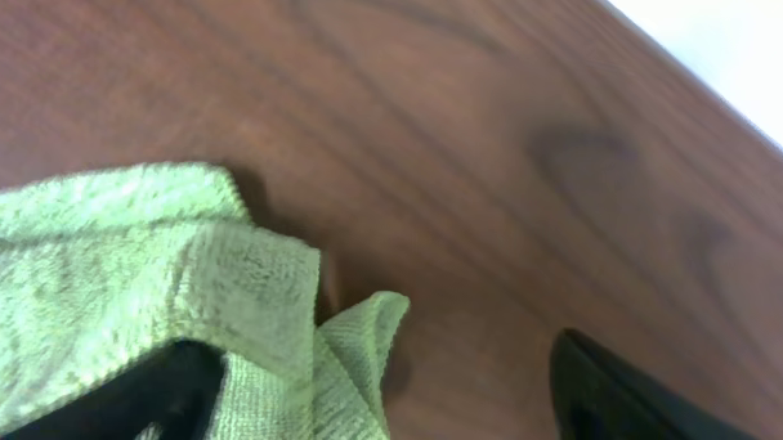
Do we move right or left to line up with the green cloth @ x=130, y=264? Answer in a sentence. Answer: With the gripper as reference, the green cloth @ x=130, y=264 sits to the left.
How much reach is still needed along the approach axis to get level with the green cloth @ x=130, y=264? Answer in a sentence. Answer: Along where the gripper points, the separation between its tips and the green cloth @ x=130, y=264 is 3.8 cm.
